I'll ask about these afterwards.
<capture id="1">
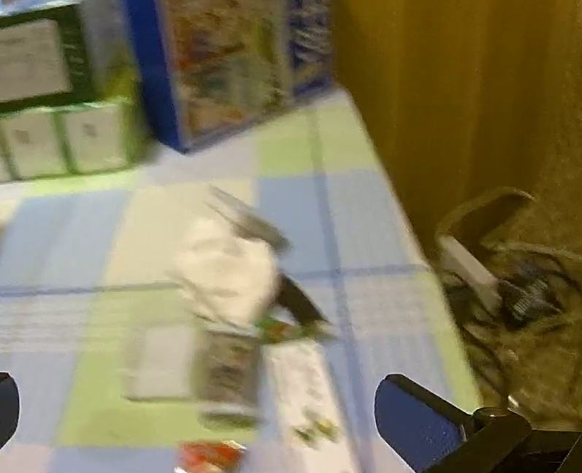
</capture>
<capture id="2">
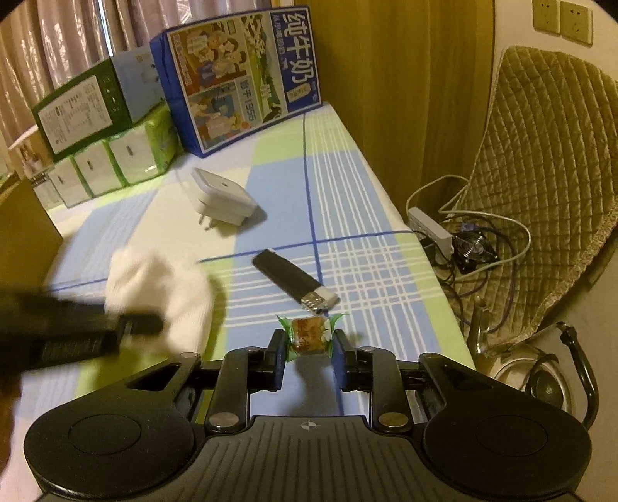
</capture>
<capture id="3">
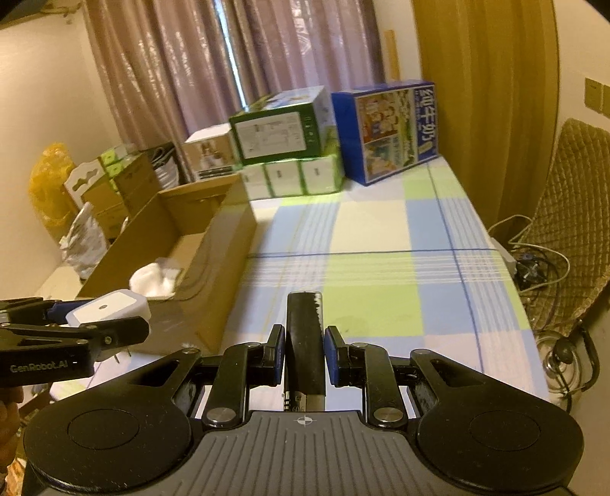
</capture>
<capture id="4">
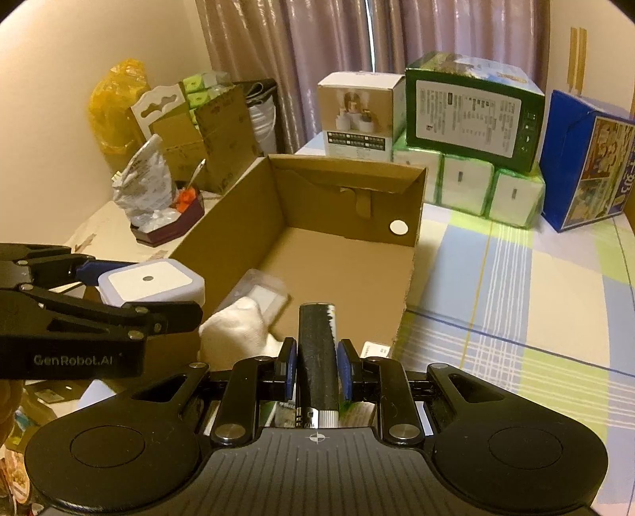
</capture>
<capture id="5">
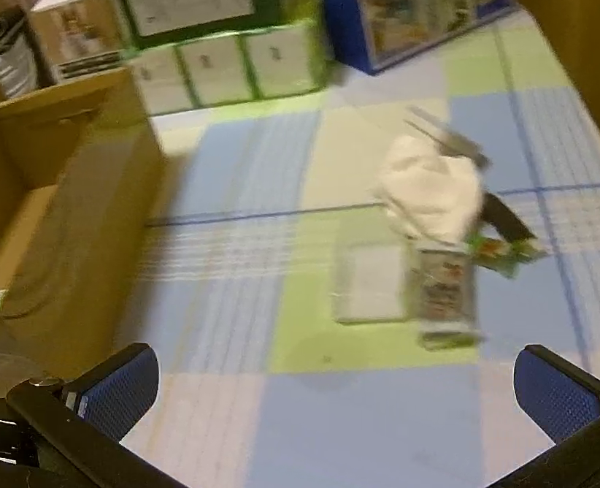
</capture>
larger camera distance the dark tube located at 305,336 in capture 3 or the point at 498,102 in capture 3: The point at 498,102 in capture 3.
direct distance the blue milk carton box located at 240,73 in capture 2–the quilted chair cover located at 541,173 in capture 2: 0.597 meters.
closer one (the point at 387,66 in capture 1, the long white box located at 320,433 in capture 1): The long white box located at 320,433 in capture 1.
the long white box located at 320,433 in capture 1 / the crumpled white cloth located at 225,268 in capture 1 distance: 0.175 meters.
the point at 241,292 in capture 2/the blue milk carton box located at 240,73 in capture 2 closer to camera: The point at 241,292 in capture 2.
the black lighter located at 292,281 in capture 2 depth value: 0.224 meters.
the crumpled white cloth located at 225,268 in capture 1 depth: 0.463 meters.
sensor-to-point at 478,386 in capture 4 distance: 0.071 meters.
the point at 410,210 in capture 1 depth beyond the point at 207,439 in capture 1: 0.679 meters.
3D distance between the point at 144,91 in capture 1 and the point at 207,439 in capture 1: 0.484 meters.
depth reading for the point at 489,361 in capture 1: 0.824 meters.
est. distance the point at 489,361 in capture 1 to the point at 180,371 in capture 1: 0.584 meters.
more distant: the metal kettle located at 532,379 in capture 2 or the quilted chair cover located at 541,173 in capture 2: The quilted chair cover.
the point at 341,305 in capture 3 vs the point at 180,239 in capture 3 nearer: The point at 341,305 in capture 3.
